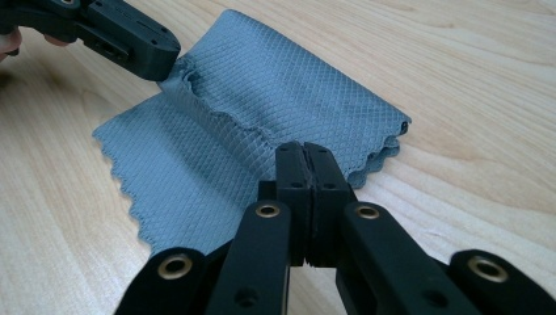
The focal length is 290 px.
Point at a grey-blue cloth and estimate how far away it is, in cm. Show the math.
Position in the image: (253, 95)
Endpoints: (141, 237), (329, 65)
Size in pixels = sqrt((329 - 141)^2 + (237 - 65)^2) = 255 px
True size ≈ 11.9 cm
Depth = focal length * true size / size in pixels = 290 * 11.9 / 255 = 13.5 cm
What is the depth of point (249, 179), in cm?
12.7
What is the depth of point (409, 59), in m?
0.189
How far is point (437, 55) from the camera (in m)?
0.190
